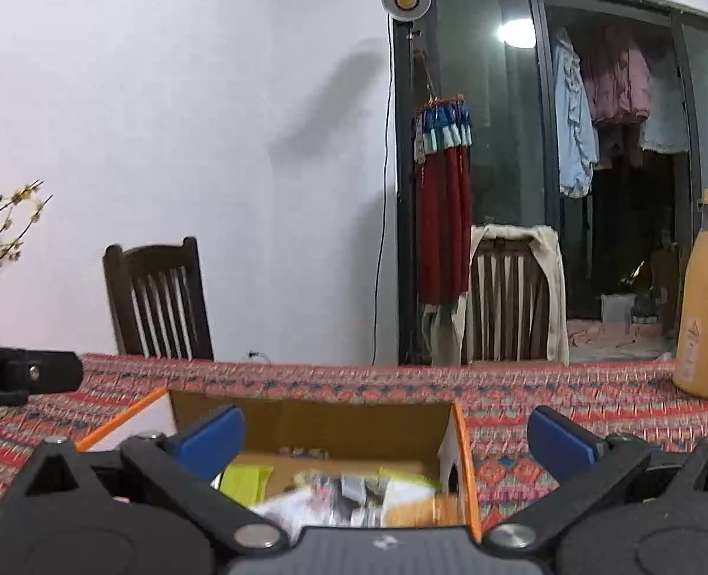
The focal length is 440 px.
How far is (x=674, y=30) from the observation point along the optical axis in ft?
5.432

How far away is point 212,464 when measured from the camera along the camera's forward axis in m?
0.103

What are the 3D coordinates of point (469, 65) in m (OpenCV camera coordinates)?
(0.569, -1.151, 1.972)

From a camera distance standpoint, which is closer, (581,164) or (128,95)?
(128,95)

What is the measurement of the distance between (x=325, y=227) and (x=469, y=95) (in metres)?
0.987

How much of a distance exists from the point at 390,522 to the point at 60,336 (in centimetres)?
84.9

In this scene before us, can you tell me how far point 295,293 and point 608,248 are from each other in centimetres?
273.9

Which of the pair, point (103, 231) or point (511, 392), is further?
point (103, 231)

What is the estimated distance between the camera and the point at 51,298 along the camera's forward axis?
29.78 inches

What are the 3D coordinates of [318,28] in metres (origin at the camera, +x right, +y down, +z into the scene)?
(-0.197, -1.297, 1.905)

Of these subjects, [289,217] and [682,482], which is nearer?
[682,482]

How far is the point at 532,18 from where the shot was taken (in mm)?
1843

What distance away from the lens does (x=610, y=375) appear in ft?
2.032

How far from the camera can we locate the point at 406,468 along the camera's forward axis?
413mm

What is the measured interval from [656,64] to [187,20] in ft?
9.327

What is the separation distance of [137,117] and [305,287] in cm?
118.6

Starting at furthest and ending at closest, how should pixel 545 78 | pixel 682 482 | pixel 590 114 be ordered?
1. pixel 590 114
2. pixel 545 78
3. pixel 682 482

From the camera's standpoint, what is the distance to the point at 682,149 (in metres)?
2.272

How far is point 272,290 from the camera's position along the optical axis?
205.3 centimetres

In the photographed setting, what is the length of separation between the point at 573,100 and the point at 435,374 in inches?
92.80

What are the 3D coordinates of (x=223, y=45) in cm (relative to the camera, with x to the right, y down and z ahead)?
(-51.6, -92.7, 143.5)

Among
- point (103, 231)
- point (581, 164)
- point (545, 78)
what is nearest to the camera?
point (103, 231)

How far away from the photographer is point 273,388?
0.657 m
